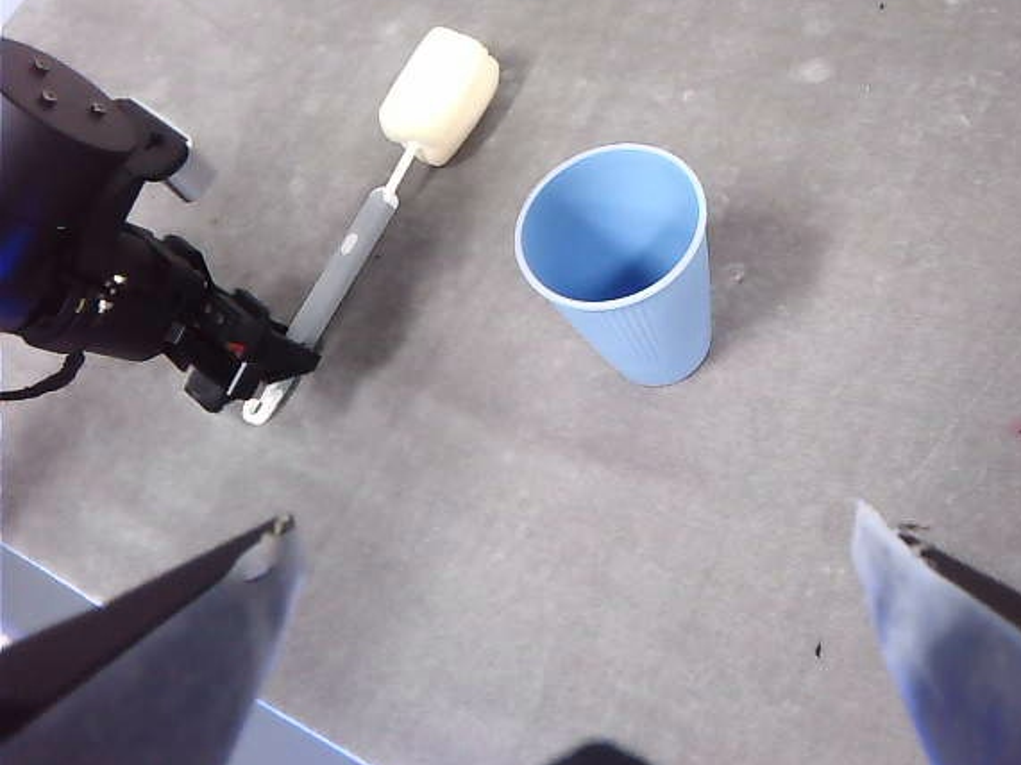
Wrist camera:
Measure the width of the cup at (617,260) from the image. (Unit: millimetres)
Maybe 79 millimetres.
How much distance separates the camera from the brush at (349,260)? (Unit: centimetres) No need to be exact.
The camera is 50 centimetres from the brush at (349,260).
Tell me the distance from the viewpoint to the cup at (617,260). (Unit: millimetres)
Depth: 411 millimetres.
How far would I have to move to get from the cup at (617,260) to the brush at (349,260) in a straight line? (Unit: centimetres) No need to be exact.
Estimated: 19 centimetres.
